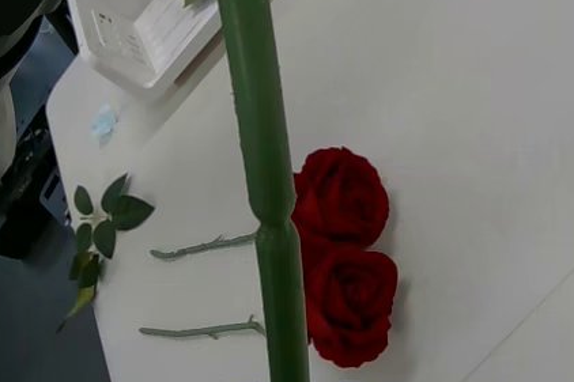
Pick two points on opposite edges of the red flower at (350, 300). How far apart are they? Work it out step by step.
Physical span ≈ 8.0 cm
Edge pixels: (350, 246), (350, 366)
Apparent span = 366 - 246 = 120 px
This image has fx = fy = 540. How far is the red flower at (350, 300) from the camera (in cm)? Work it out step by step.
Distance from the camera = focal length * physical span / apparent span = 540 * 8.0 / 120 = 36.0 cm
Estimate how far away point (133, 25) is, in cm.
86.9
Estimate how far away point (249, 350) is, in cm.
46.5
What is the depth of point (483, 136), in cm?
40.9
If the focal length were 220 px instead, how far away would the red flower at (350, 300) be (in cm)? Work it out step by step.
Distance from the camera = focal length * physical span / apparent span = 220 * 8.0 / 120 = 14.7 cm
